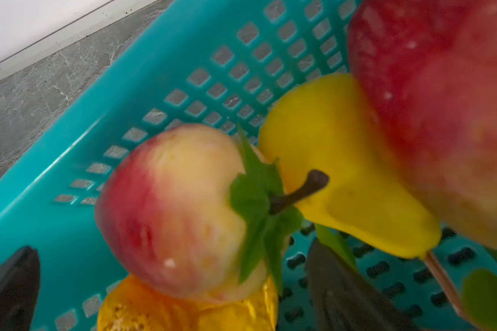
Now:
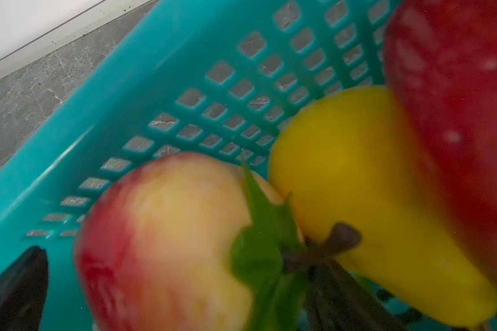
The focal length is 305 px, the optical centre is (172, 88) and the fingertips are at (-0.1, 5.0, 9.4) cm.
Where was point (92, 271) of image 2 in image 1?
[118, 216]
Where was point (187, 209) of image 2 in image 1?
[195, 161]
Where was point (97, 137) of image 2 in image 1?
[121, 111]
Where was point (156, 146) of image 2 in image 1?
[168, 119]
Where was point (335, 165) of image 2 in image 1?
[313, 132]
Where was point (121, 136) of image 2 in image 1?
[141, 109]
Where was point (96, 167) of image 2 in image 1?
[119, 137]
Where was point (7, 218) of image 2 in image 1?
[42, 181]
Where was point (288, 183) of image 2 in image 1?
[274, 152]
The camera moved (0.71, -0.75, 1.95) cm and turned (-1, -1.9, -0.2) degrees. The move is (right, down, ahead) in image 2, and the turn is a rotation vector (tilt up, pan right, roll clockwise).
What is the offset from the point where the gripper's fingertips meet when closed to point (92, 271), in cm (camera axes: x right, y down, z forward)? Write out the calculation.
Match in image 1: (118, 216)
Lens distortion: small
Corrected for the turn = (118, 216) rotated by (1, 1.9, 0.2) degrees = (128, 209)
Disparity in y = 209 − 271 = -62 px
Pixels from centre = 209 − 88 = 121 px
Depth = (focal length × move down − pixels from centre × move ahead) ÷ disparity = (305 × (-0.75) − 121 × 1.95) ÷ (-62) = (-228.75 − 235.95) ÷ (-62) = -464.7 ÷ (-62) = 7.5 cm
Right of the camera ≈ -2.0 cm
Down from the camera ≈ 4.2 cm
From the fingertips = (right, down, depth) − fingertips = (-2.0, 4.2, 7.5) − (-0.1, 5.0, 9.4) = (-1.9, -0.8, -1.9) cm
Is that point where the fingertips would close? maybe
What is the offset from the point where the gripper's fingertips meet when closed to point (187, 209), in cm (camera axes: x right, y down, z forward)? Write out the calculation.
Match in image 1: (195, 161)
Lens distortion: small
Corrected for the turn = (195, 161) rotated by (1, 1.9, 0.2) degrees = (205, 156)
Disparity in y = 156 − 209 = -53 px
Pixels from centre = 156 − 88 = 68 px
Depth = (focal length × move down − pixels from centre × move ahead) ÷ disparity = (305 × (-0.75) − 68 × 1.95) ÷ (-53) = (-228.75 − 132.6) ÷ (-53) = -361.35 ÷ (-53) = 6.8 cm
Right of the camera ≈ 0.3 cm
Down from the camera ≈ 2.5 cm
From the fingertips = (right, down, depth) − fingertips = (0.3, 2.5, 6.8) − (-0.1, 5.0, 9.4) = (0.4, -2.5, -2.6) cm
Is that point where the fingertips would close? no
